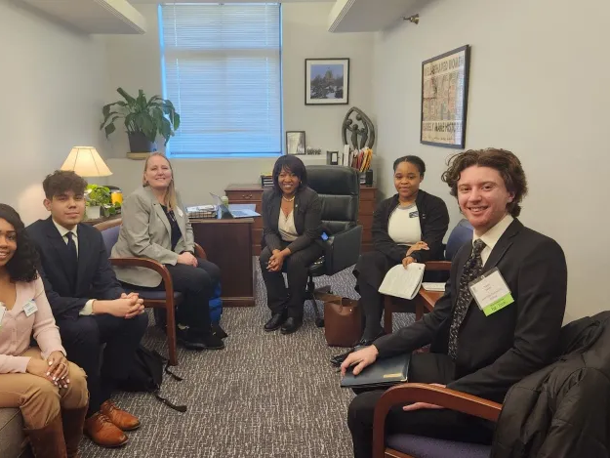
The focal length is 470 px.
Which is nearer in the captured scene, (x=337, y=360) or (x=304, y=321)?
(x=337, y=360)

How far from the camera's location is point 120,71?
5322 millimetres

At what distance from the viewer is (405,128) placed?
452 cm

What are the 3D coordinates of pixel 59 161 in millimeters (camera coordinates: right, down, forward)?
(-2224, -609, 4083)

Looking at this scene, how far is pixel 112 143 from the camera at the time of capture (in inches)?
210

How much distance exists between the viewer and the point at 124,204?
2.82 metres

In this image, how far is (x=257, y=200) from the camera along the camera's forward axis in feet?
16.9

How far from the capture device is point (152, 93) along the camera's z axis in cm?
539

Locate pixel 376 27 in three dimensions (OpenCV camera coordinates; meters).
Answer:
(0.73, -2.09, 4.94)

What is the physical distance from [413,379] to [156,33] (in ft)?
16.4

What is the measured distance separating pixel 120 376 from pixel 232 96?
398cm

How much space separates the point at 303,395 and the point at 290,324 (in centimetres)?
83

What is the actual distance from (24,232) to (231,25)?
4.32 metres

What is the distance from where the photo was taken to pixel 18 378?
5.29 feet

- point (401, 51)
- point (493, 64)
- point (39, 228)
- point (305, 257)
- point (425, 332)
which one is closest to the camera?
point (425, 332)

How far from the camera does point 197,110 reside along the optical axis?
5.56 m

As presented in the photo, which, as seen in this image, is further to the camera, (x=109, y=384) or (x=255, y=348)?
(x=255, y=348)

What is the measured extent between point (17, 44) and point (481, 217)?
3.58 metres

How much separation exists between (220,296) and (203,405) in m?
1.04

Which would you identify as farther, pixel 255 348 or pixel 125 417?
pixel 255 348

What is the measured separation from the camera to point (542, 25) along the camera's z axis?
2.29 meters

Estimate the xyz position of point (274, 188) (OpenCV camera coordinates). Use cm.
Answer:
(-23, -29, 343)

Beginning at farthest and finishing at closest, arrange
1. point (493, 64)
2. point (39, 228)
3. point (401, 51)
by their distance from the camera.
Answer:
point (401, 51), point (493, 64), point (39, 228)
